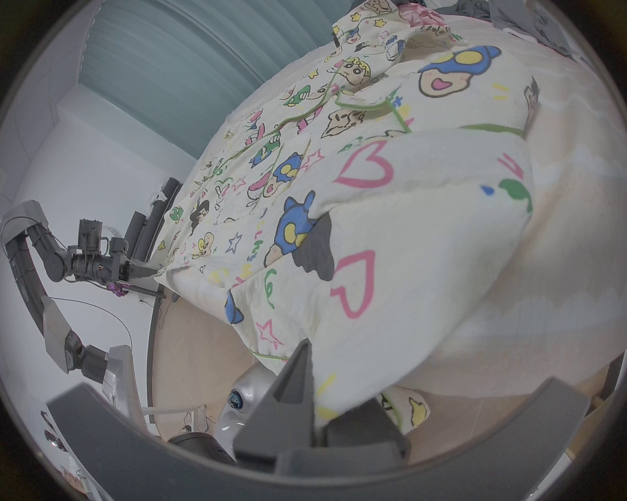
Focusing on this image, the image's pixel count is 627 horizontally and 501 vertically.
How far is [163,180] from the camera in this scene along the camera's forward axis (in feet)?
5.705

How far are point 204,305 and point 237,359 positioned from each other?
70.0cm

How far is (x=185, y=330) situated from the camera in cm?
108.1

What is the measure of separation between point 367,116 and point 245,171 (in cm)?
16.3

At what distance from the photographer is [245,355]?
2.192 ft

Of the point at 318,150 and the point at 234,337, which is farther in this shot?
the point at 234,337

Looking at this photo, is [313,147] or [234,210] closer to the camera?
[313,147]

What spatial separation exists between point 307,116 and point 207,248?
0.652ft

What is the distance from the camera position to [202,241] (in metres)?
0.207

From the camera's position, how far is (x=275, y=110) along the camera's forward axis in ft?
0.775

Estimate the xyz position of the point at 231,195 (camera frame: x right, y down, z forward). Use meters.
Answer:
(-0.107, -0.071, 0.201)

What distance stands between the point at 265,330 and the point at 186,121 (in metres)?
2.473

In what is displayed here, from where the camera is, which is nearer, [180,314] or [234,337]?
[234,337]

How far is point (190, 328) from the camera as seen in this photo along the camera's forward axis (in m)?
1.043

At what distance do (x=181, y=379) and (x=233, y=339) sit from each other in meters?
0.903

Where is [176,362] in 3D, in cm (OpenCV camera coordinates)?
(-117.7, 96.3, 103.4)

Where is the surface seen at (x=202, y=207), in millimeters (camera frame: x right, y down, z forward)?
(-187, -72, 249)

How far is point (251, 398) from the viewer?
0.891ft

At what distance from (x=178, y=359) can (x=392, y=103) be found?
71.91 inches

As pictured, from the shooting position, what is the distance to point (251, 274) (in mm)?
147

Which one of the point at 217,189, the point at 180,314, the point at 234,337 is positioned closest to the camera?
the point at 217,189

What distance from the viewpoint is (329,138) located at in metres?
0.126

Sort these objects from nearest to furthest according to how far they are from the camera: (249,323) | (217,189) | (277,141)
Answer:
1. (249,323)
2. (277,141)
3. (217,189)
